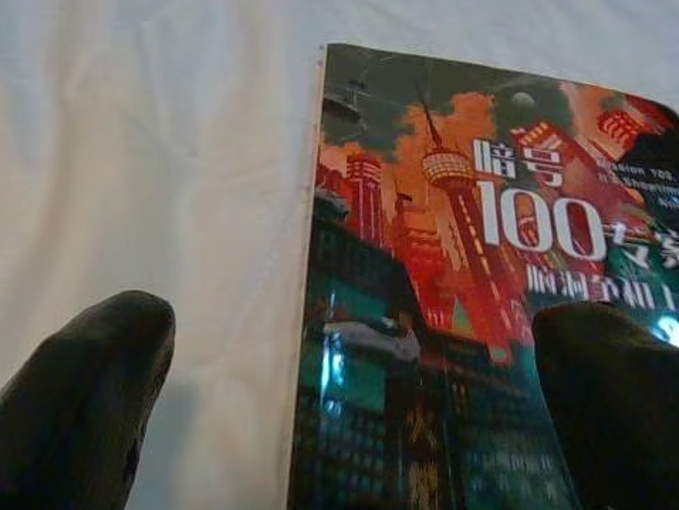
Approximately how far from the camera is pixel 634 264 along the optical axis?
0.662 feet

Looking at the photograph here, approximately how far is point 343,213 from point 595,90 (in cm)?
13.5

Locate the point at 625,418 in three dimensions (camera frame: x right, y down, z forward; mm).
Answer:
(35, 20, 72)

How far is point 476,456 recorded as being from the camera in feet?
0.51

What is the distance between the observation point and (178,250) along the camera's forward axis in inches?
6.83

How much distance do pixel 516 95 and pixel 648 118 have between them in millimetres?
58

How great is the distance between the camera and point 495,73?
0.24m

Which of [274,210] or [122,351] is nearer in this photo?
[122,351]

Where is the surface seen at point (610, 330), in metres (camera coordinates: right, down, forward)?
(0.038, 0.011, 0.084)

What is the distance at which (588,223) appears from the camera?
207 millimetres

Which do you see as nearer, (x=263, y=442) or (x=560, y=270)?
(x=263, y=442)

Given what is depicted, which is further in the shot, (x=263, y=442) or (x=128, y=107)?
(x=128, y=107)

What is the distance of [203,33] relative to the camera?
23.2cm

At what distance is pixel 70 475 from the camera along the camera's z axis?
6.0 centimetres

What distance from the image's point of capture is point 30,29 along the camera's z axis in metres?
0.22

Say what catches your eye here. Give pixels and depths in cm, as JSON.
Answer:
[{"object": "cover", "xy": [443, 300], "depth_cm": 17.8}]

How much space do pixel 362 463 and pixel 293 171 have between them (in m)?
0.10

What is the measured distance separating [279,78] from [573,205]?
0.12 metres
